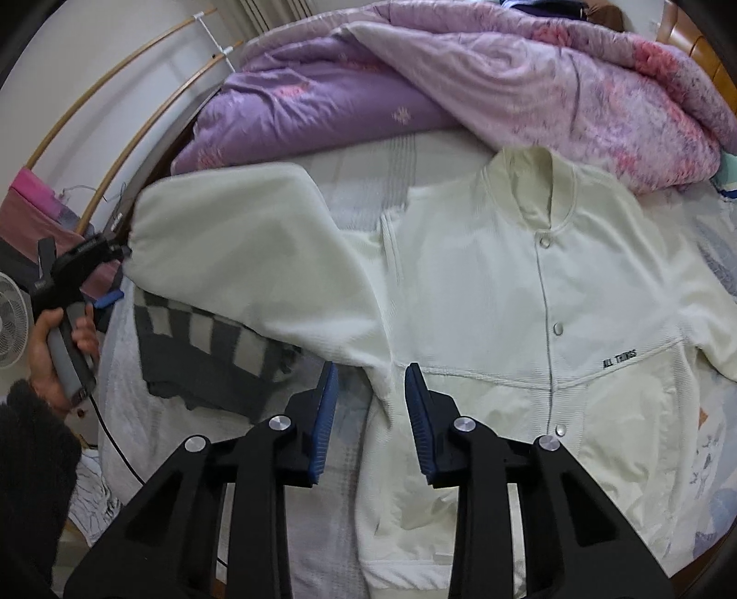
[request] what depth is the point at (266, 226) at
A rough figure will do. Don't use digits.
[reply] twenty-eight centimetres
[request] Depth of the point at (236, 106) from the viewer? A rough figure will do. Don't use digits.
[reply] fifty-nine centimetres
[request] Find the cream jacket and give the pixel.
[reply] (544, 294)
